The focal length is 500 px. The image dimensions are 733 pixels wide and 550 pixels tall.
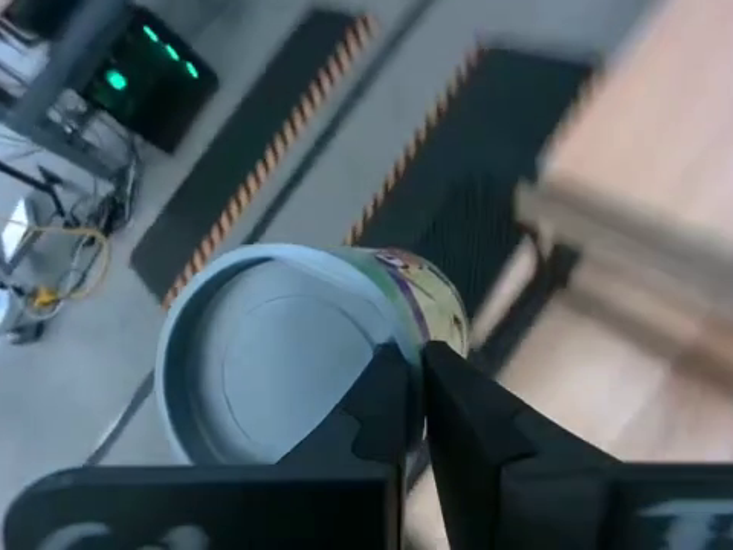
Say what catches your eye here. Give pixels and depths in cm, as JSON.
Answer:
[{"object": "can", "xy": [310, 359], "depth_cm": 12.0}]

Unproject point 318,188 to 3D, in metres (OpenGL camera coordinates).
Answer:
(-0.151, 0.271, -1.558)

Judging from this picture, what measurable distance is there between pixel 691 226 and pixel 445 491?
30.9 cm

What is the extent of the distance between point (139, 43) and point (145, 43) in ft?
0.07

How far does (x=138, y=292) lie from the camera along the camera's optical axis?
5.851ft

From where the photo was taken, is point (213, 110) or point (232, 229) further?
point (213, 110)

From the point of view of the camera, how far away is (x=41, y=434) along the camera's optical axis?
173.0cm

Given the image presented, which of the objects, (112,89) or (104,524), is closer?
(104,524)

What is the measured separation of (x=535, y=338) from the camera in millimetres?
401

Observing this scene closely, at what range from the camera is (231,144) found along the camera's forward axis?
6.178 ft

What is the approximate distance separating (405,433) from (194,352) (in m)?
0.08

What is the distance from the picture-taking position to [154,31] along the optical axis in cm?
192.5

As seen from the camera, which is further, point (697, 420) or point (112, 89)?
point (112, 89)

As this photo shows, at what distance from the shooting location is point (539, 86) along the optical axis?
1.12 meters

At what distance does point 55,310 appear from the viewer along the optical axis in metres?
1.99

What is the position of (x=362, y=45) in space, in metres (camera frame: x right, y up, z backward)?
(-0.014, 0.810, -1.745)

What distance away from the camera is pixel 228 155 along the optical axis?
1.87 metres

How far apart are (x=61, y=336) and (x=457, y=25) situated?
1.82m
